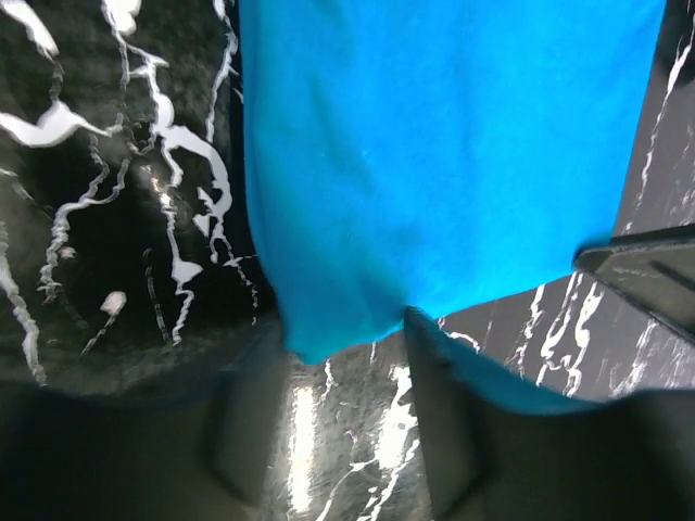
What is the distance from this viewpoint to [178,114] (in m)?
0.110

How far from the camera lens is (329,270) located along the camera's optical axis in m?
0.136

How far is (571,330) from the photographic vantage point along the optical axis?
0.974 feet

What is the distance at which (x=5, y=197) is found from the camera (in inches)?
3.79

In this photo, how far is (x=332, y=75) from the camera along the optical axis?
11.9cm

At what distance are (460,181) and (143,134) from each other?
0.353 feet

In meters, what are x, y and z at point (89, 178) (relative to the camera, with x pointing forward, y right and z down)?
(0.104, -0.064, -0.021)

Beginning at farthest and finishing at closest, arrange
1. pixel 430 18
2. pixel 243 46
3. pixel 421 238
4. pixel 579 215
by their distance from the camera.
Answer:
pixel 579 215 → pixel 421 238 → pixel 430 18 → pixel 243 46

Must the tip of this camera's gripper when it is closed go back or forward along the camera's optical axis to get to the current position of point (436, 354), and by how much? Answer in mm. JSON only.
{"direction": "back", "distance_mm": 47}

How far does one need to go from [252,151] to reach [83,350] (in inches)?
2.87

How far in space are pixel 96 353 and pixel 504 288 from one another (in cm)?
16.5

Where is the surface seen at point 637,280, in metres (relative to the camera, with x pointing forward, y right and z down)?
(0.220, 0.152, 0.008)

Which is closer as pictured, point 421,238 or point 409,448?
point 421,238

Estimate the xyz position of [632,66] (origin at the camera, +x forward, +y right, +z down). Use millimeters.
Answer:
(204, 138, -96)

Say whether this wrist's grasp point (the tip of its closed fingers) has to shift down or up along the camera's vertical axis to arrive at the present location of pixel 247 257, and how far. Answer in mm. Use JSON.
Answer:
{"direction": "up", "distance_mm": 22}

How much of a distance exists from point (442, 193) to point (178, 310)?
0.099m

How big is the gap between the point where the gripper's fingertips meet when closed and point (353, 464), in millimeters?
97

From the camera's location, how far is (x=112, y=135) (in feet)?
0.340

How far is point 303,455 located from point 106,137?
0.477 feet

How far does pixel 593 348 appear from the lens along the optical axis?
13.07 inches

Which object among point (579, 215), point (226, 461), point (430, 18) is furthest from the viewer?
point (579, 215)

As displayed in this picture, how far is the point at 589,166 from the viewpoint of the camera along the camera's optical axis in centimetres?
21.3

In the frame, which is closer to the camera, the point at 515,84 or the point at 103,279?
the point at 103,279

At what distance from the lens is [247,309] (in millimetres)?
143

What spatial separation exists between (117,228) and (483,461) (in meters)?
0.103

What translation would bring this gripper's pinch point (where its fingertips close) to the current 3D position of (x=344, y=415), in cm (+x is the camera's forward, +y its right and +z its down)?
(4.0, 0.0, 4.8)
